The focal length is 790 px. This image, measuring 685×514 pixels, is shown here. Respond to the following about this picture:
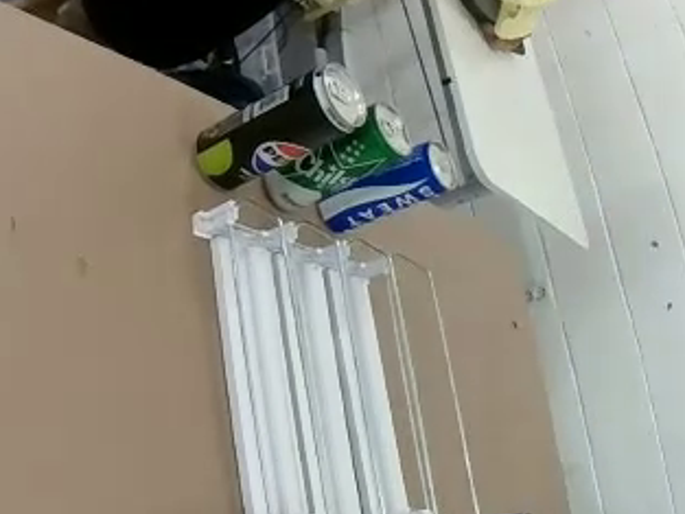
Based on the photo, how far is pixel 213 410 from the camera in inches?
22.28

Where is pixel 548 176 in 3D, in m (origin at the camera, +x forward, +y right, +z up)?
(1.553, 0.410, 0.167)

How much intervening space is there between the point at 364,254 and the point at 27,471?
45.8 centimetres

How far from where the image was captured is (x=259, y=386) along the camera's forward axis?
0.607m

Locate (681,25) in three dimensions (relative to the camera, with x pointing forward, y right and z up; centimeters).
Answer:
(202.6, 93.3, 67.0)

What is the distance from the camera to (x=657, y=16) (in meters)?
2.073

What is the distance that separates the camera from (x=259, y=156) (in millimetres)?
622

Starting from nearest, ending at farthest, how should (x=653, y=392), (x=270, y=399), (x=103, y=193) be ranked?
(x=103, y=193), (x=270, y=399), (x=653, y=392)

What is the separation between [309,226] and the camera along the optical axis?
29.46 inches

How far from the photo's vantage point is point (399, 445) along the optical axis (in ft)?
2.475

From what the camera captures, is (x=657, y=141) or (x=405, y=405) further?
(x=657, y=141)

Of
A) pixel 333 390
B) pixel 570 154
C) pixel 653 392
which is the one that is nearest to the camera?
pixel 333 390

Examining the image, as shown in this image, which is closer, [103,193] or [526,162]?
[103,193]

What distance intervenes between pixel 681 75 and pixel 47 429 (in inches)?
78.40

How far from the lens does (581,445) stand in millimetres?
1986

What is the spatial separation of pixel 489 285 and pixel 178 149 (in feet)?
1.847

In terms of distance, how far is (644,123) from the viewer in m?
2.037

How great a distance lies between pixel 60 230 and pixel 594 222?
1794mm

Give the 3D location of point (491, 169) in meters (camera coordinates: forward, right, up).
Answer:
(1.256, 0.237, 0.143)

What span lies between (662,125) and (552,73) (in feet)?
1.256

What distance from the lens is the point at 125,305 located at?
0.531 meters

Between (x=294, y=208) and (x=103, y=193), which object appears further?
(x=294, y=208)

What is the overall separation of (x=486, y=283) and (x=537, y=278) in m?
1.137
